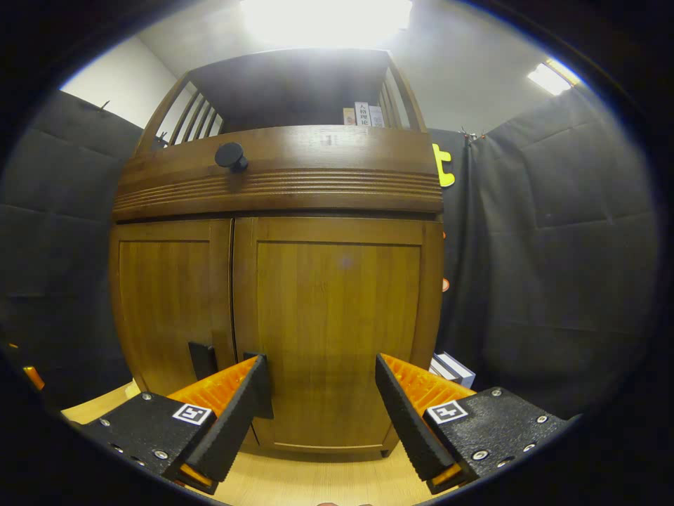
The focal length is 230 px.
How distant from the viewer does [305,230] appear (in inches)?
10.45

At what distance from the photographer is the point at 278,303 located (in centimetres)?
26.2

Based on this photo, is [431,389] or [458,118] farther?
[458,118]

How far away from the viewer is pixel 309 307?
0.864 feet

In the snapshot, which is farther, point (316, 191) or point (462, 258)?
point (462, 258)

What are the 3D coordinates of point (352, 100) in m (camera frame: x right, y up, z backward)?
(0.059, 0.549, -0.559)

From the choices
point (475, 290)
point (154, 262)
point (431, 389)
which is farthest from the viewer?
point (475, 290)

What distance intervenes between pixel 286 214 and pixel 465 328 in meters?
0.898

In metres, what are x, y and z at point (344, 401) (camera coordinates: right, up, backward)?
(0.015, -0.244, -0.259)

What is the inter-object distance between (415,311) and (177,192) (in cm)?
38.0

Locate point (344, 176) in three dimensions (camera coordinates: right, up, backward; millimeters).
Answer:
(10, 109, -269)

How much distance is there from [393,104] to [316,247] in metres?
0.447

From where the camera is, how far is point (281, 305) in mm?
262

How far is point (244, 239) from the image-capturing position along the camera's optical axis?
10.38 inches

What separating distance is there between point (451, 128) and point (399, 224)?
1.225 metres

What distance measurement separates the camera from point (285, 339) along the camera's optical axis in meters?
0.261

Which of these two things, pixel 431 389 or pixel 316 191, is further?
pixel 316 191

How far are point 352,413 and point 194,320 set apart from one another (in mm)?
283

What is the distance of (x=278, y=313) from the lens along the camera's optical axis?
26.2 cm

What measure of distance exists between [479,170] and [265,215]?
1.055 metres

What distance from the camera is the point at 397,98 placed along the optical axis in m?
0.373

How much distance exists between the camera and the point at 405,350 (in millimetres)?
262

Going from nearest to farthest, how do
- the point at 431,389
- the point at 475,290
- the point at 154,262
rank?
the point at 431,389, the point at 154,262, the point at 475,290
